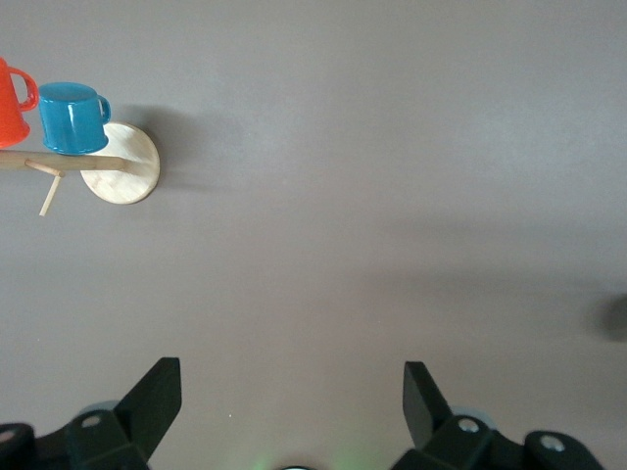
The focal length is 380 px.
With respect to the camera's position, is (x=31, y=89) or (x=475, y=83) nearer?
(x=31, y=89)

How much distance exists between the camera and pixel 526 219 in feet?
1.990

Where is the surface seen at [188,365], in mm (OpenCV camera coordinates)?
(-230, 227, 679)

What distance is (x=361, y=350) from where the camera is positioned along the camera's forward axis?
0.659 metres

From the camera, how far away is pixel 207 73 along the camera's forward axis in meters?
0.587

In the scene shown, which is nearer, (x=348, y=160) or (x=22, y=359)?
(x=348, y=160)

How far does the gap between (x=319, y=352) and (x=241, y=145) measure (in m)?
0.373

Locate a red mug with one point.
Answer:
(12, 101)

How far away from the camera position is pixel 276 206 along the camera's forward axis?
0.619m

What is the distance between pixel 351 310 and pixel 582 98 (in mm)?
487

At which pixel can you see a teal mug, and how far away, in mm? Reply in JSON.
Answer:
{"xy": [73, 117], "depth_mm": 455}

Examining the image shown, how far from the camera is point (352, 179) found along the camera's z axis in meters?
0.607

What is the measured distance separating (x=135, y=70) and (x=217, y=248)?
30.7 centimetres

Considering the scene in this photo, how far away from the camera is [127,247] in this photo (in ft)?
2.110

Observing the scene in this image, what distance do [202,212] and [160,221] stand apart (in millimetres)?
74

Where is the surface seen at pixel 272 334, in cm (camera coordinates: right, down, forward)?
(-7.6, 16.6, 66.1)

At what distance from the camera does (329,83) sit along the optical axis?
0.582m

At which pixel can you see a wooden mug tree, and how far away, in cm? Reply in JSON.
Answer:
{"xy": [122, 176], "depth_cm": 60.8}

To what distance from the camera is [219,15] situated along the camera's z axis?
571 mm

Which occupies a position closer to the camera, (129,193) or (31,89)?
(31,89)
